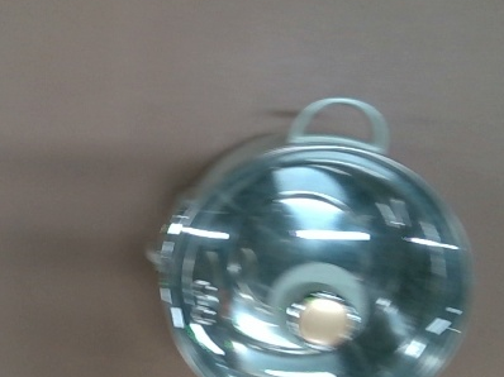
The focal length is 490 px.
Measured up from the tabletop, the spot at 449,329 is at 5 inches.
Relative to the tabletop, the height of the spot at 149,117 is 0 inches.
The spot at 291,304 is 7 inches above the tabletop.
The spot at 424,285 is 4 inches above the tabletop.
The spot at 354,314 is 7 inches above the tabletop.
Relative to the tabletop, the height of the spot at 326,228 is 1 inch.
